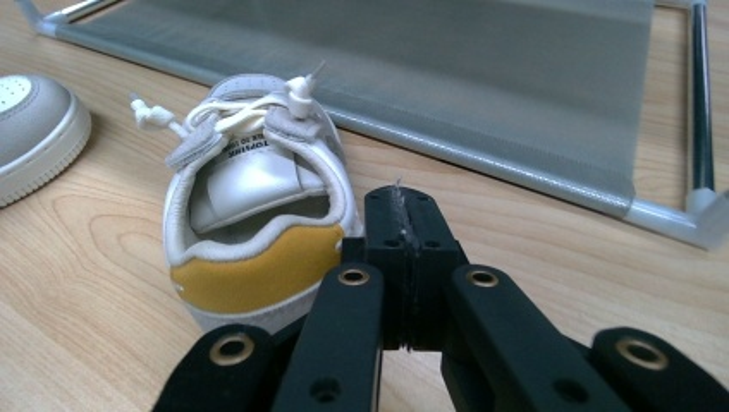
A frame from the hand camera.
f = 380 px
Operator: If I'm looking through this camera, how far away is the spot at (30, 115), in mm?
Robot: roughly 201 mm
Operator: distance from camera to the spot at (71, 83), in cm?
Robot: roughly 26.5 cm
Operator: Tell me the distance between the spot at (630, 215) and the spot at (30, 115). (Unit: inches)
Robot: roughly 12.0 in
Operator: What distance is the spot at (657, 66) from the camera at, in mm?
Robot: roughly 250 mm
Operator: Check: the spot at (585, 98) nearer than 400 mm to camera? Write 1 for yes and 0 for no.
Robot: 1
